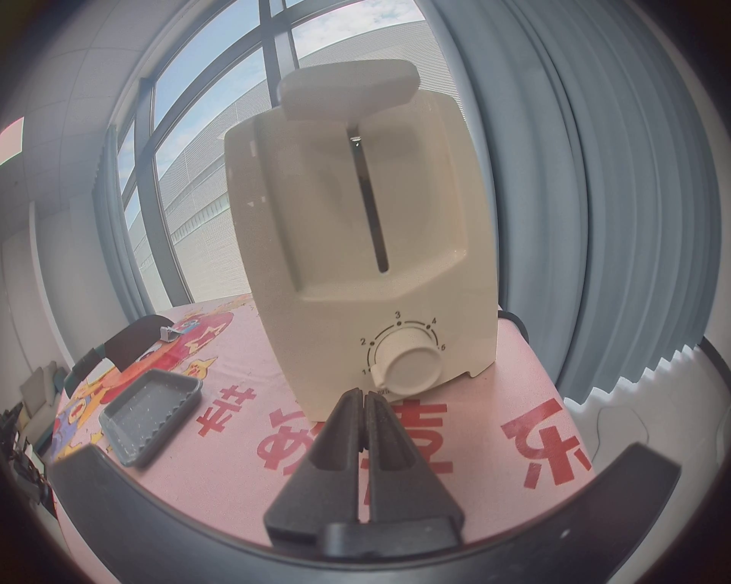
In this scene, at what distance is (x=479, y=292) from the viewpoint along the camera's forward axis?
9.7 cm

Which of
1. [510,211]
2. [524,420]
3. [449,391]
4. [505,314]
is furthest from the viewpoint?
[510,211]

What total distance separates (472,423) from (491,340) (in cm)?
5.0

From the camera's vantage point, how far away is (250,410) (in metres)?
0.12

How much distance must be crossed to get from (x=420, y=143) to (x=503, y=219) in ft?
1.54

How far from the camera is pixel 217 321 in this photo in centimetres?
34.0

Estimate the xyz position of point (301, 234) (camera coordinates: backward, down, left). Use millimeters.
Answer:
(-80, -24, 27)

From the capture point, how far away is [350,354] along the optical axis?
0.306 ft

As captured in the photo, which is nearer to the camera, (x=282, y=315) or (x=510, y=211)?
(x=282, y=315)

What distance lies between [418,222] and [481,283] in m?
0.05

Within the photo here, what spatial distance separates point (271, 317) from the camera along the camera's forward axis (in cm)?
8.1

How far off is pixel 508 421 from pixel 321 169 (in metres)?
0.15

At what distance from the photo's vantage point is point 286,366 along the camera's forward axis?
9.1 centimetres

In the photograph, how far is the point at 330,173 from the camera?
0.247 ft

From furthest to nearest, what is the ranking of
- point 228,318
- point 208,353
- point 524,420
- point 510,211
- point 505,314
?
point 510,211 > point 228,318 > point 208,353 > point 505,314 > point 524,420

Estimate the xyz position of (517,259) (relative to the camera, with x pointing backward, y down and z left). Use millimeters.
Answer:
(-414, -80, -382)

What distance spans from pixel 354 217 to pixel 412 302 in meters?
0.05

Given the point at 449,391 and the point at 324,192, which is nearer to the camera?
the point at 324,192

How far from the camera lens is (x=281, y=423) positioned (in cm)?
10.8

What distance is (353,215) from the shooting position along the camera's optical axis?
8.1 cm

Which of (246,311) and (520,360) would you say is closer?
(520,360)

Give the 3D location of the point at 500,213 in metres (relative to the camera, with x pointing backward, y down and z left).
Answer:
(-0.410, -0.194, -0.336)
